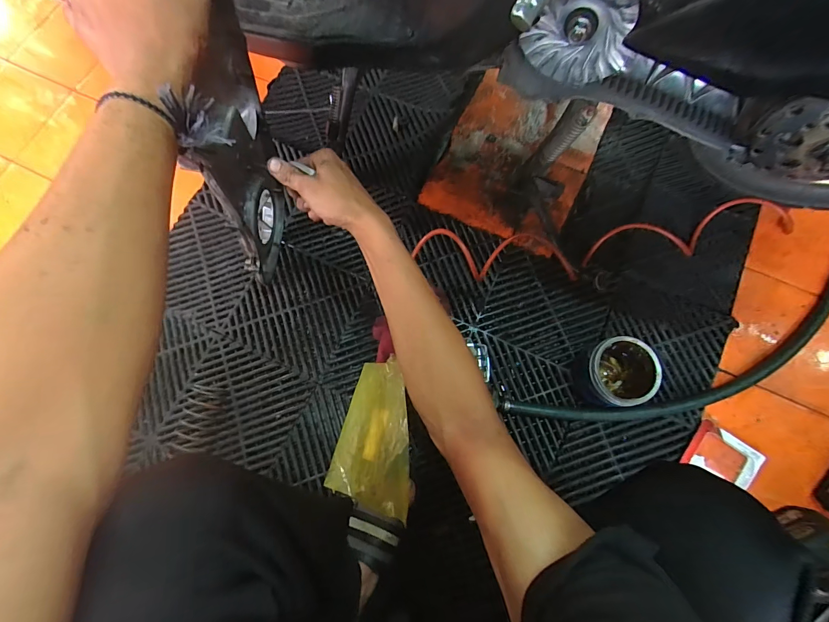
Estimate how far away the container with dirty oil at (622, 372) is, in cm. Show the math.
Opposite edges: (571, 371), (662, 371)
Physical size ≈ 14.4 cm
Apparent size = 662 − 571 = 91 px
Focal length ≈ 370 px
Distance from the camera = focal length × physical size / apparent size = 370 × 14.4 / 91 = 58.5 cm
